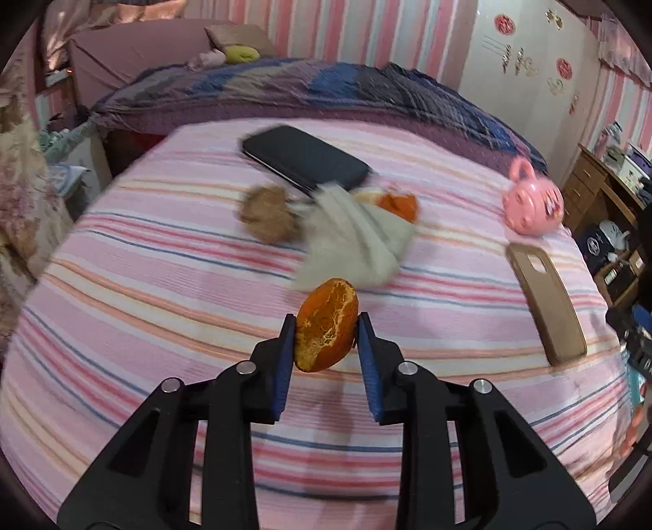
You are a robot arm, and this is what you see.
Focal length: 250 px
Q: What's the z-distance of pixel 432,125 from the camera? Give it in m. Answer in a sentence.
A: Its depth is about 0.663m.
Q: What distance separates pixel 332,354 from the camera? Give it in m. Tell me briefly.
A: Roughly 0.102m.
Q: Estimate depth: pixel 518,380. Give it in m. Tell me briefly.
A: 0.129m or so.
Q: Answer this for the image: pixel 416,252 closer to the camera than pixel 320,130? (yes/no)
A: yes
Q: So is pixel 403,220 further from the camera than 0.4m, would you say? (yes/no)
A: no
Q: I'd like the distance from the camera to pixel 316,229. Give it in m. Tell me briefly.
A: Maybe 0.176m.
